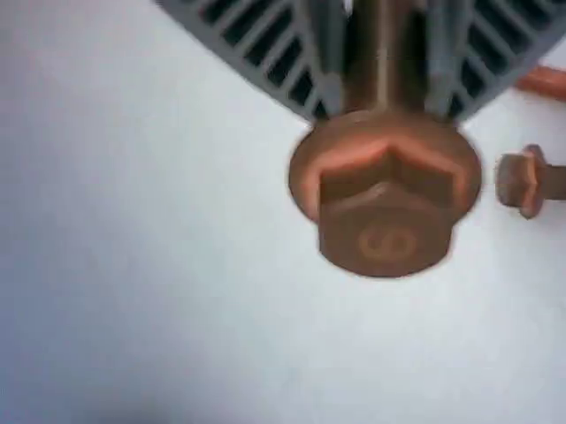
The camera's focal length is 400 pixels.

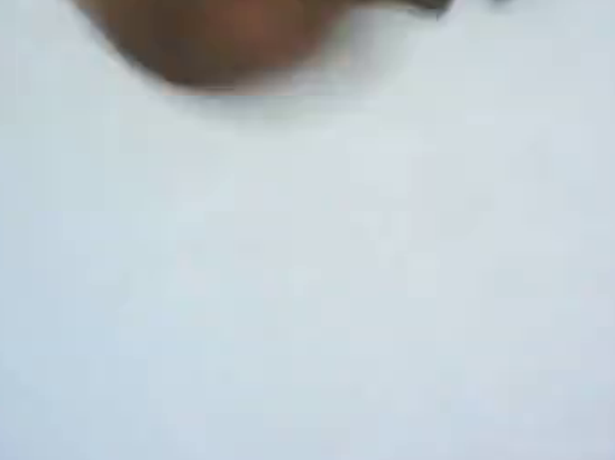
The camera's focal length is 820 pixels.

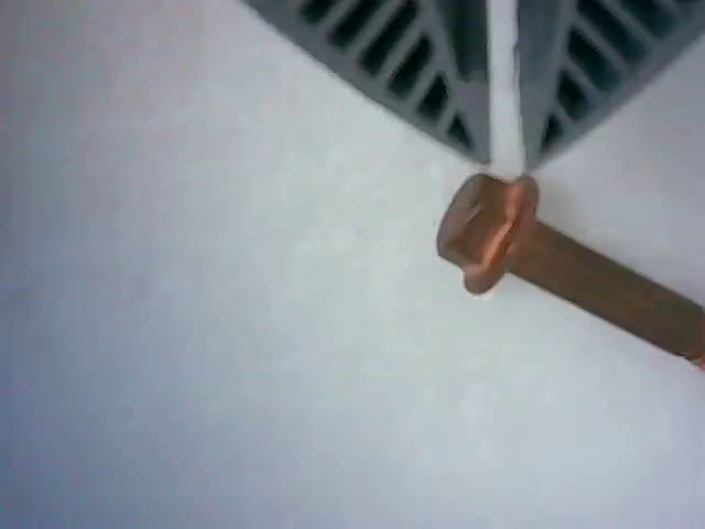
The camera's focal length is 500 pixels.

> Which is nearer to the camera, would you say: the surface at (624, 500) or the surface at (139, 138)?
the surface at (624, 500)
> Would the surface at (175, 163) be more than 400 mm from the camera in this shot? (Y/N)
N
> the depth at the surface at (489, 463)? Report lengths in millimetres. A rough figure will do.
161 mm
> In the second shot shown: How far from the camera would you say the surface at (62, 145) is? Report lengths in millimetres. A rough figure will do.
195 mm
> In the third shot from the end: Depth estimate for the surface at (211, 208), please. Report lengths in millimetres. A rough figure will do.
246 mm
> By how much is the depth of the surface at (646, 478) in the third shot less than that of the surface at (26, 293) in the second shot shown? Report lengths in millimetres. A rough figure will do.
44 mm
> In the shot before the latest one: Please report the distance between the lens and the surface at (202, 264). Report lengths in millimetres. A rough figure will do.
213 mm
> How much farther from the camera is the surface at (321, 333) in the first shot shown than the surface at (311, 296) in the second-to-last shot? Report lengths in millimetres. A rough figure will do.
38 mm
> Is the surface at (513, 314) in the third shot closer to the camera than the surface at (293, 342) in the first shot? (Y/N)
Y
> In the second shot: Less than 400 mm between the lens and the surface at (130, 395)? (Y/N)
Y
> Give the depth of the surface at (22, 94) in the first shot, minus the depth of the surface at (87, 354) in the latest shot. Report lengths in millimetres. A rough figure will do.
71 mm
